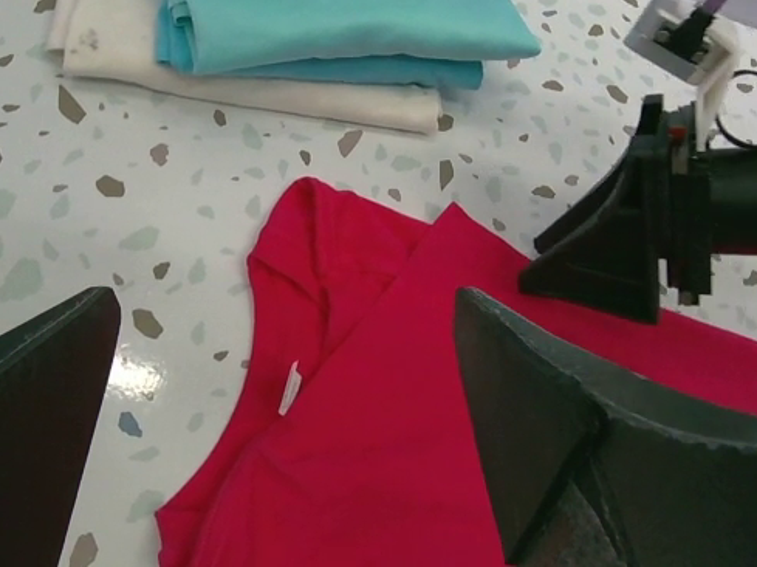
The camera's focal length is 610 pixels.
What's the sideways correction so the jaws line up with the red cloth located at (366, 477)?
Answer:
I'd say 35 millimetres to the right.
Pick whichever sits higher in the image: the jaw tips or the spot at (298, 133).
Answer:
The spot at (298, 133) is higher in the image.
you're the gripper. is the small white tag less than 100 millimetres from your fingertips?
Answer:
No.
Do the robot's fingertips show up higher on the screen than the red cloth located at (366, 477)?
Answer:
Yes.
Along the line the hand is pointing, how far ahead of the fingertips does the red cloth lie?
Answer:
Roughly 24 millimetres ahead of the tips.
